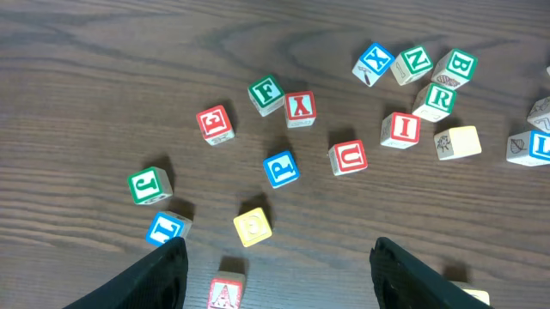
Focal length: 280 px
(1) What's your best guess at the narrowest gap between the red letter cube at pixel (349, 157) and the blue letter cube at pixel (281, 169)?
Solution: 0.039 metres
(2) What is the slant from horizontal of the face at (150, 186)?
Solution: 1°
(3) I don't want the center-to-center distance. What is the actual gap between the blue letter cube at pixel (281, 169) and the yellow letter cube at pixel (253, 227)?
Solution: 0.025 metres
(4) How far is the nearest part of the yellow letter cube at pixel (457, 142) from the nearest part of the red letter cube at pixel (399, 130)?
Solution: 0.027 metres
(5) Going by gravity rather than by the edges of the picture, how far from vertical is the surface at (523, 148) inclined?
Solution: 2°
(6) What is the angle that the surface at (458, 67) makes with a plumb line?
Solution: 89°
